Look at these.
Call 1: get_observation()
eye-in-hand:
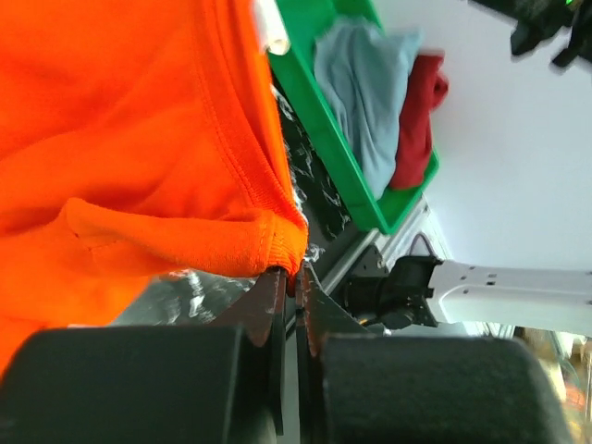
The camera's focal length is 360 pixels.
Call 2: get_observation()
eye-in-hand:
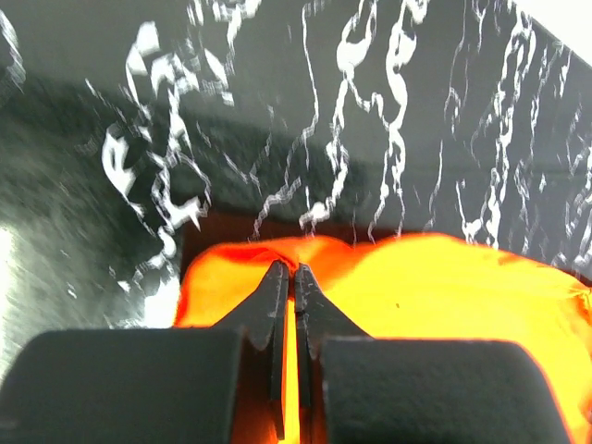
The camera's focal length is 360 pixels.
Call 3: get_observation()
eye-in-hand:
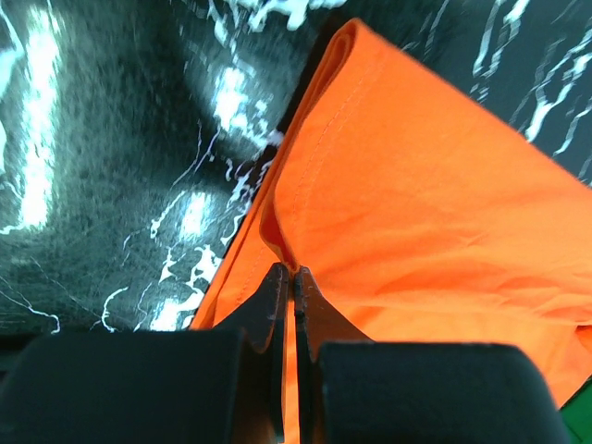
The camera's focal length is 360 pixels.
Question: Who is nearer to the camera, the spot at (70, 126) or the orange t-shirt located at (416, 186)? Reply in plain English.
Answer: Of the spot at (70, 126) and the orange t-shirt located at (416, 186), nearest the camera position is the spot at (70, 126).

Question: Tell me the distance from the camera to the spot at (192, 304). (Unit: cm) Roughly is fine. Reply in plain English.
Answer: In camera coordinates, the spot at (192, 304) has a depth of 19 cm.

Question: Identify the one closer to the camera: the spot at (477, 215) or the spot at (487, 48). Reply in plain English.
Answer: Measured from the camera, the closer of the spot at (477, 215) and the spot at (487, 48) is the spot at (487, 48).

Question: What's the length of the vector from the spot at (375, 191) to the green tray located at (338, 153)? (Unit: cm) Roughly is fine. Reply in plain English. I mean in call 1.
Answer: From the spot at (375, 191) to the green tray located at (338, 153) it is 9 cm.

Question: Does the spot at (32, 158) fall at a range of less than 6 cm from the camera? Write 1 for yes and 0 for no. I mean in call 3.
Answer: 0

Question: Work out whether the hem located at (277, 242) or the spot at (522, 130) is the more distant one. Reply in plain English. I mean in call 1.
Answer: Comparing the hem located at (277, 242) with the spot at (522, 130), the object at greater depth is the spot at (522, 130).

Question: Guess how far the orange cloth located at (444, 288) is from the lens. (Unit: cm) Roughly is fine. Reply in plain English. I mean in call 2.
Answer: Relative to the camera, the orange cloth located at (444, 288) sits at a depth of 29 cm.

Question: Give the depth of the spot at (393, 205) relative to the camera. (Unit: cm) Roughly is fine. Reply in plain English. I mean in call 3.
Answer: The spot at (393, 205) lies at roughly 20 cm from the camera.

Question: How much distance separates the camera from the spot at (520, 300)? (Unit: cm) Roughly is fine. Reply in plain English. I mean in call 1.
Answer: Looking through the camera, the spot at (520, 300) is about 36 cm away.

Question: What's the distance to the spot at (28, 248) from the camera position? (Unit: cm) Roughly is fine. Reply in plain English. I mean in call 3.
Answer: The distance from the camera to the spot at (28, 248) comes out to 14 cm.

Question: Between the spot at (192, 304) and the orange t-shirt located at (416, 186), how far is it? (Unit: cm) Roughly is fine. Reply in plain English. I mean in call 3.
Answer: The direct distance between the orange t-shirt located at (416, 186) and the spot at (192, 304) works out to 14 cm.

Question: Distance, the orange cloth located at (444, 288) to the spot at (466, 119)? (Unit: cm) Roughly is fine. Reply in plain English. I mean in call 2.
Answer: The distance from the orange cloth located at (444, 288) to the spot at (466, 119) is 14 cm.

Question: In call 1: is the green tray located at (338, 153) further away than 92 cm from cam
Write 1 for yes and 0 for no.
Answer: 0

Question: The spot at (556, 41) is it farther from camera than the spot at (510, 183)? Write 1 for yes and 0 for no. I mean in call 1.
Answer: 0

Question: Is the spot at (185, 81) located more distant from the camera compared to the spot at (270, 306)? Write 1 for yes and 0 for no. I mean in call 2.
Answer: 1

